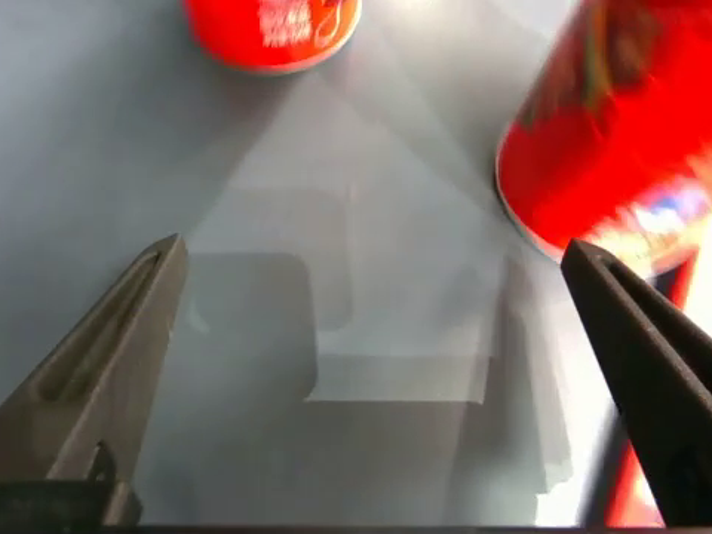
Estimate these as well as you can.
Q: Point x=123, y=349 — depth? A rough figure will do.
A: 0.09m.
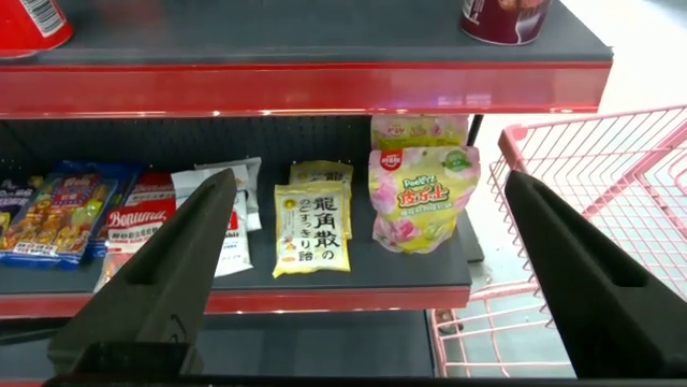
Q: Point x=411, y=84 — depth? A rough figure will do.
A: 0.32m.
